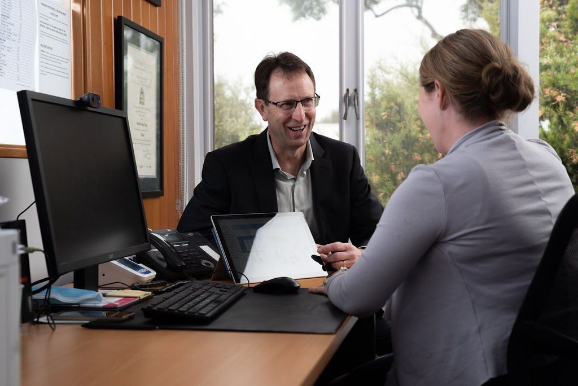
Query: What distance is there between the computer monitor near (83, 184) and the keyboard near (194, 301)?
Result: 34 centimeters
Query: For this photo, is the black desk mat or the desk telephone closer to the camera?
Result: the black desk mat
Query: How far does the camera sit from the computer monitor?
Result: 181 centimeters
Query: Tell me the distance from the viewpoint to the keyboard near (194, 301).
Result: 178 centimeters
